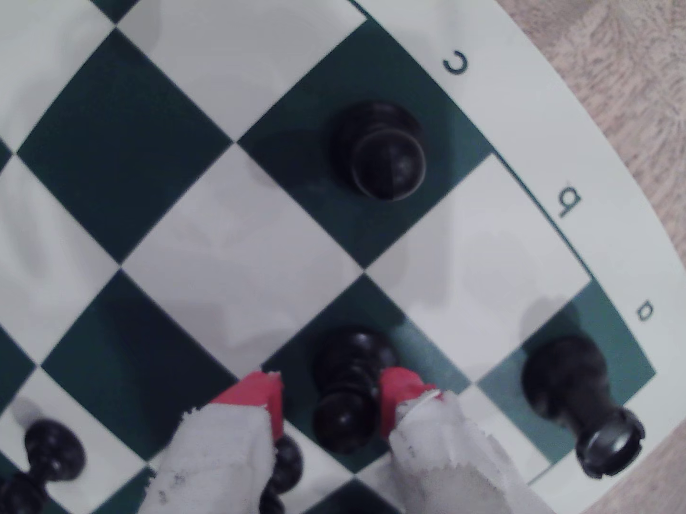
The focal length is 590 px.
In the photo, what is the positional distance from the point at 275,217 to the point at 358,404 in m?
0.041

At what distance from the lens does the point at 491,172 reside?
117 mm

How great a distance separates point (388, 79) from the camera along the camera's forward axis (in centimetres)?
11.1

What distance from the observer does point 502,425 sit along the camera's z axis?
0.133 metres

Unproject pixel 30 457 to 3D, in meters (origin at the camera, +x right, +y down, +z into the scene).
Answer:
(-0.080, 0.051, 0.124)

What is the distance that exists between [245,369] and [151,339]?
0.022 m

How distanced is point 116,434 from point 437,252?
3.49 inches

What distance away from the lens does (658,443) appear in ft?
0.447

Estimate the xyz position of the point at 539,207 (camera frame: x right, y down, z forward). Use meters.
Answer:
(0.042, -0.011, 0.119)

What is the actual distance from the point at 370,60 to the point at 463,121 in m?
0.022

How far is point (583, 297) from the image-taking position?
4.90 inches

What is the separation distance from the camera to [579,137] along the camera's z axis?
115 millimetres

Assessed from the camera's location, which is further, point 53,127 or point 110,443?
point 110,443

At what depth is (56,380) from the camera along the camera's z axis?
12.7 cm

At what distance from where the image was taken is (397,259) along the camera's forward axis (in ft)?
0.397

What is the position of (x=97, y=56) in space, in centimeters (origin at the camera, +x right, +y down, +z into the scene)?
(-5.1, -4.3, 10.8)

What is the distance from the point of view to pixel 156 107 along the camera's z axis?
0.111 m

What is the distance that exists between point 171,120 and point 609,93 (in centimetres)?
9.4
